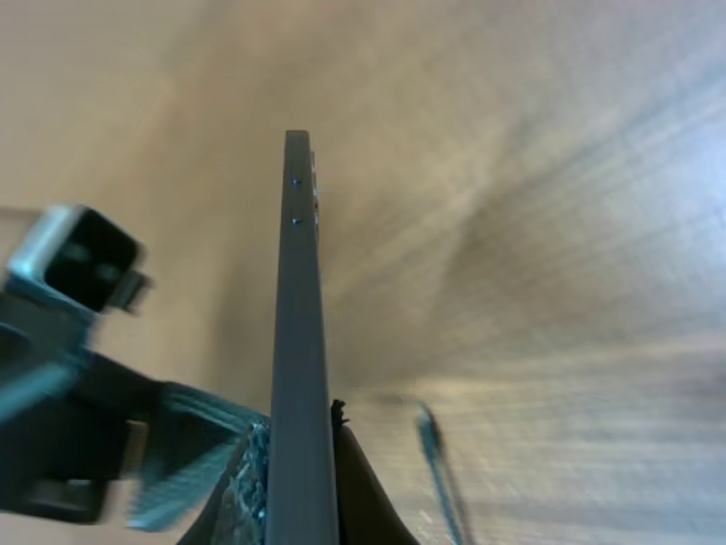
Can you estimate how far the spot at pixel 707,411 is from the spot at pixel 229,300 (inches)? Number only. 14
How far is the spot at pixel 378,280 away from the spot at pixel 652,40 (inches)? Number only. 8
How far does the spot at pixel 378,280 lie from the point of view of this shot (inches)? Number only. 13
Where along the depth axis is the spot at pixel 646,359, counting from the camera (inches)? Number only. 9
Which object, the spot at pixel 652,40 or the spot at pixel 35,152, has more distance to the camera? spot at pixel 35,152
